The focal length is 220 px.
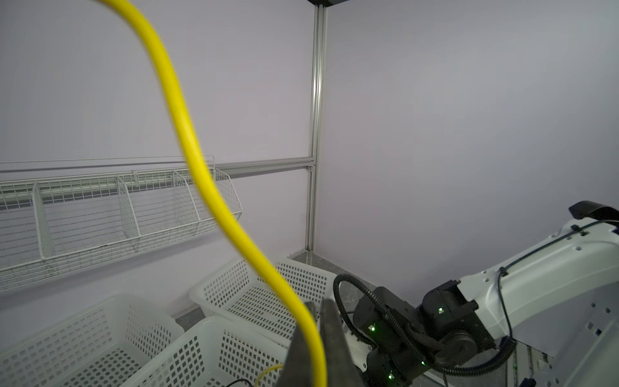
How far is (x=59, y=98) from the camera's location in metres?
0.405

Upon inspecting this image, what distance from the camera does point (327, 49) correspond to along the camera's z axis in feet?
2.819

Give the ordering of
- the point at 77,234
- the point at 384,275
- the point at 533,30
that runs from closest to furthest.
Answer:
the point at 77,234
the point at 533,30
the point at 384,275

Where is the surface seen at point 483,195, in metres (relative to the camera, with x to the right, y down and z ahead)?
(0.470, 0.015, 0.604)

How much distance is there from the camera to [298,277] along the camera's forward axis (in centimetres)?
69.8

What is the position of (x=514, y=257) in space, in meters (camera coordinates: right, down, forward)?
(0.277, 0.087, 0.299)

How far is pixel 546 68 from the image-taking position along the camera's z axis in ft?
1.628

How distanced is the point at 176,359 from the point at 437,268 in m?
0.725

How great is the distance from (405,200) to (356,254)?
0.980 ft

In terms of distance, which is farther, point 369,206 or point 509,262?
point 369,206

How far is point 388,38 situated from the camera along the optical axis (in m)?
0.709

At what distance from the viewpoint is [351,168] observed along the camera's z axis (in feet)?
2.828

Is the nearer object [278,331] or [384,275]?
[278,331]

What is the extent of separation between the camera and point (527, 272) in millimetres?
274

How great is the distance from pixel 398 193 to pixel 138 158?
2.461ft

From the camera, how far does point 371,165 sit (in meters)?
0.805

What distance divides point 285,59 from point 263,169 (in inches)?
14.66
